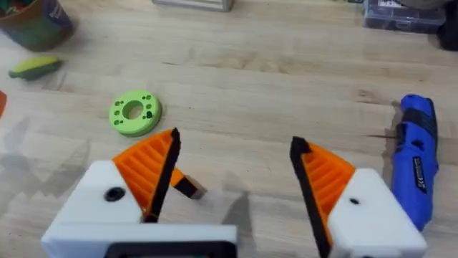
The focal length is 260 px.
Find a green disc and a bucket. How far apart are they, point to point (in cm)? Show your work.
Green disc: at (137, 102), depth ~ 47.2 cm
Bucket: at (39, 27), depth ~ 52.1 cm
Gap across the image ~ 26.4 cm
Depth gap = 52.1 - 47.2 = 4.9 cm
Distance = sqrt(gap across the image**2 + depth gap**2) = sqrt(26.4**2 + 4.9**2) = 26.9 cm
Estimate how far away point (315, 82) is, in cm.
46.6
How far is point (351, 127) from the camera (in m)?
0.422
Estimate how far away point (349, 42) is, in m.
0.495
